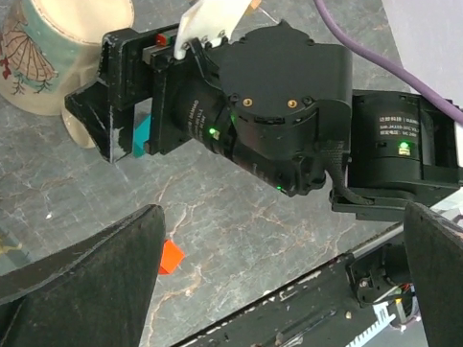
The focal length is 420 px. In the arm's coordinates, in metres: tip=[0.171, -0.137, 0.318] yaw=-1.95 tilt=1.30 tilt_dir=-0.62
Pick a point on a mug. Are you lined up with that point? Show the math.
Mug: at (73, 5)
Going straight down, the gripper lands at: (60, 261)
Offset right in the image ≈ -0.049 m, ignoring height (the point only appears right of the landing spot because of the viewpoint)
Offset up in the image ≈ 0.169 m
Image right, in the arm's axes = (cos(yaw), sin(yaw)) = (cos(-1.95), sin(-1.95)) = (-0.370, -0.929)
Image up, in the arm's axes = (-sin(yaw), cos(yaw)) = (0.929, -0.370)
Move = offset right × image right + offset up × image up = -0.049 × (-0.370, -0.929) + 0.169 × (0.929, -0.370) = (0.175, -0.017) m
Target = tip + move = (0.171, -0.137) + (0.175, -0.017) = (0.346, -0.154) m
Length of the move = √(0.175² + (-0.017)²) = 0.176 m
Lined up (within 0.02 m)? 0.176 ≥ 0.02, so no
